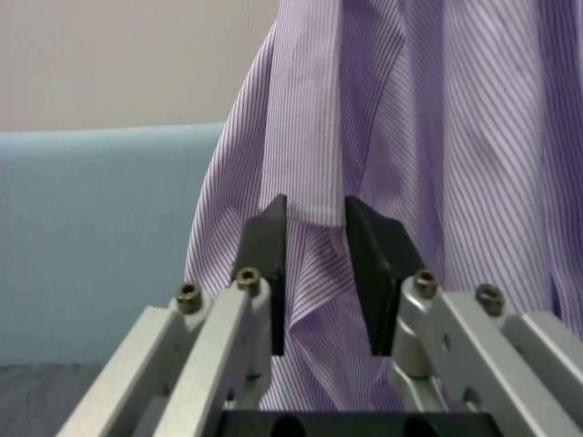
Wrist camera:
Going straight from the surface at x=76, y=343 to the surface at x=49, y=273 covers 12.1 cm.
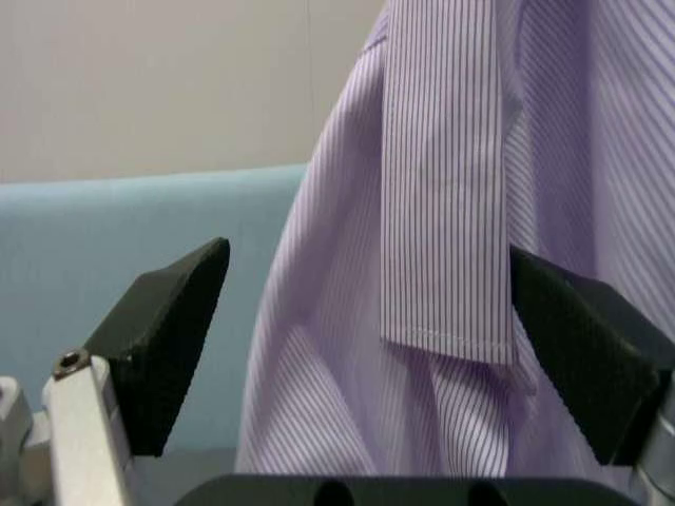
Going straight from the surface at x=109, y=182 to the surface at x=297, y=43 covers 40.9 cm.
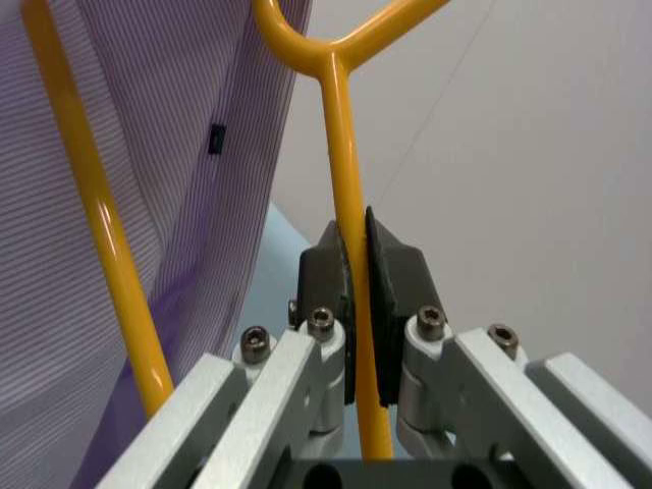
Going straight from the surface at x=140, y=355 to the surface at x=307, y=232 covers 59.4 cm.
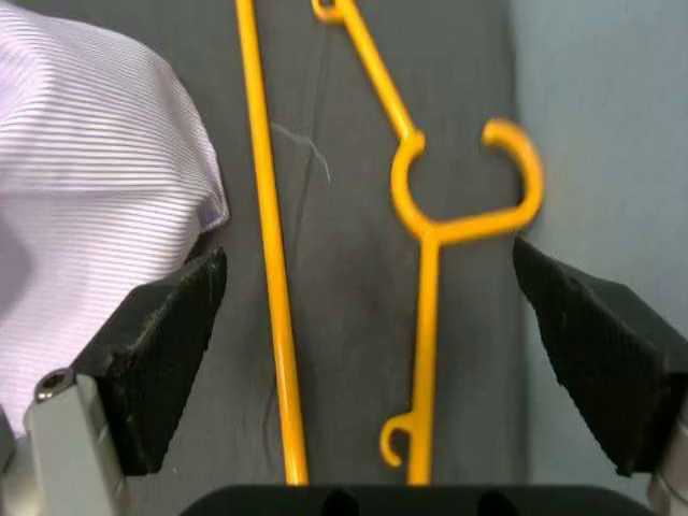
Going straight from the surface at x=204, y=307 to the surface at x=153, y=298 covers 1.8 cm.
